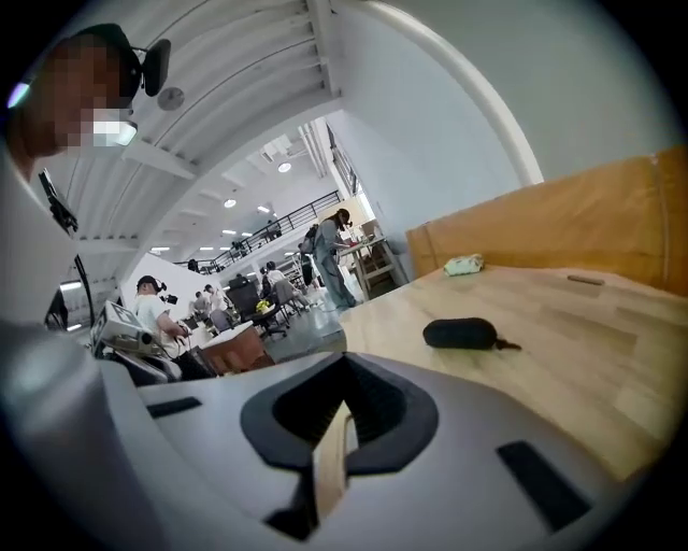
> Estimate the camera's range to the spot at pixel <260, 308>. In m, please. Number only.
2.21
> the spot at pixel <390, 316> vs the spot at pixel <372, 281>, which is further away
spot at pixel <372, 281>
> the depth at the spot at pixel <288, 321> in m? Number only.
3.01
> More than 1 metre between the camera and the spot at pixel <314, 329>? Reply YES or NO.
YES
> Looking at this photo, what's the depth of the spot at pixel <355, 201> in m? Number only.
3.38
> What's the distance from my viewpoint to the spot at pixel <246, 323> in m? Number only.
1.77
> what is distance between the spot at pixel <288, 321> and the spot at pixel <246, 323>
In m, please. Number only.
1.29
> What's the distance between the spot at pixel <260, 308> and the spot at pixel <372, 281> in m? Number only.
1.84
